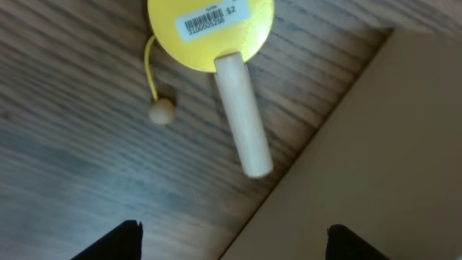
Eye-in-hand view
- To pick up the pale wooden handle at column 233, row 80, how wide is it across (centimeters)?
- 1.4 cm
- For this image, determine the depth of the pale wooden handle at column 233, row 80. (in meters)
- 0.131 m
